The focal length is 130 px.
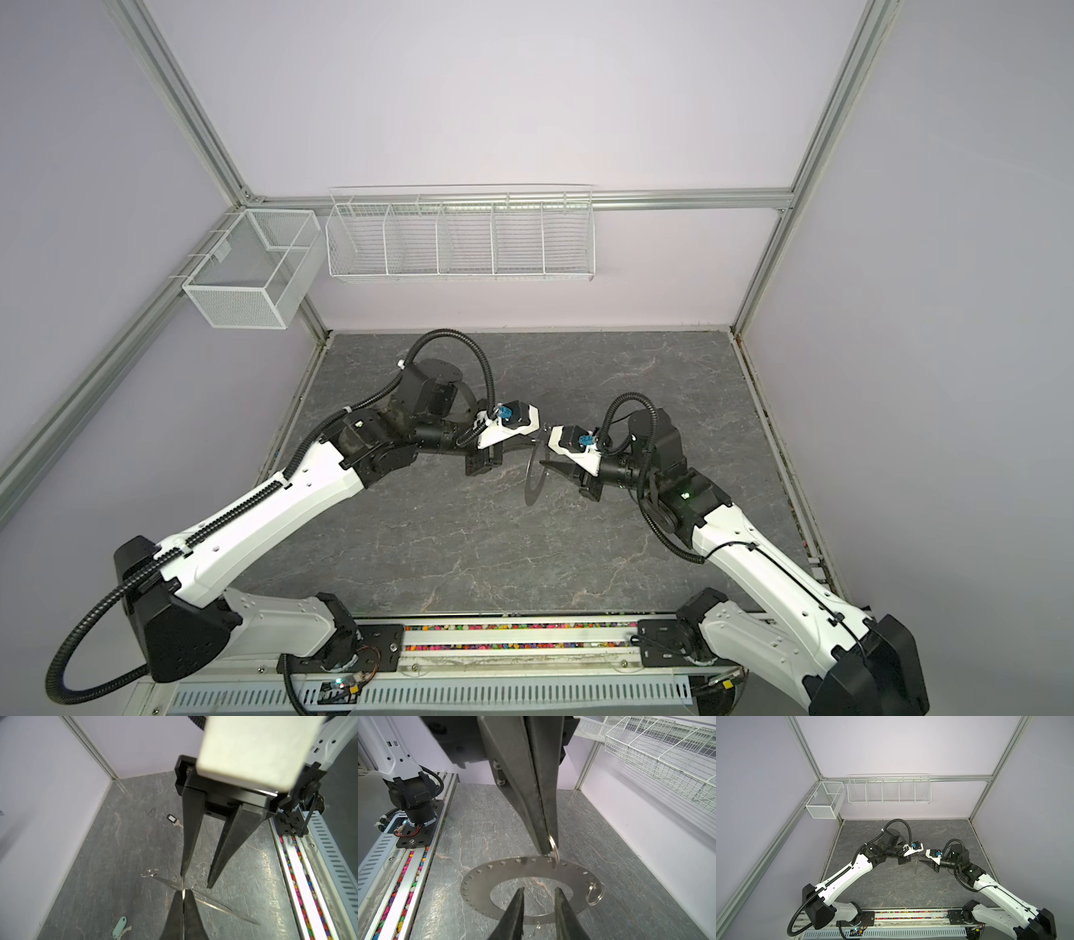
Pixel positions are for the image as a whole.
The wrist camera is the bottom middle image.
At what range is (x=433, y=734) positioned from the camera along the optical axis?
5.9cm

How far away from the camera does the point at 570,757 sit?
2.410ft

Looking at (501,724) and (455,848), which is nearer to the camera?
(501,724)

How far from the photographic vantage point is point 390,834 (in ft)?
1.148

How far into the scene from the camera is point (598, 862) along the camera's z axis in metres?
0.447

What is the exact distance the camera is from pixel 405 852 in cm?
32.9

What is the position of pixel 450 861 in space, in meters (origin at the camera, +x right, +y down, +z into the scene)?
(-0.237, 0.092, 0.338)

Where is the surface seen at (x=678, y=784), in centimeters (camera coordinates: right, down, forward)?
(35.8, -9.6, 31.8)

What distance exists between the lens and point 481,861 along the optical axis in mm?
357

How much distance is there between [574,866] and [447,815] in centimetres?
49.9

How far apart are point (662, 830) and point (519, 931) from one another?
2.001 ft

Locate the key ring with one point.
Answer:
(588, 895)

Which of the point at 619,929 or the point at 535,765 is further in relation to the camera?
the point at 619,929

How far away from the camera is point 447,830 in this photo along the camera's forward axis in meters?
0.405

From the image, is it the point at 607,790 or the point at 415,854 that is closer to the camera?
the point at 415,854

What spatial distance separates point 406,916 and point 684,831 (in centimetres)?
77.8

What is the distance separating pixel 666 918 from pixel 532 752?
1.820 feet

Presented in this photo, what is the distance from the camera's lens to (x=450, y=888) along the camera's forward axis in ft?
0.969
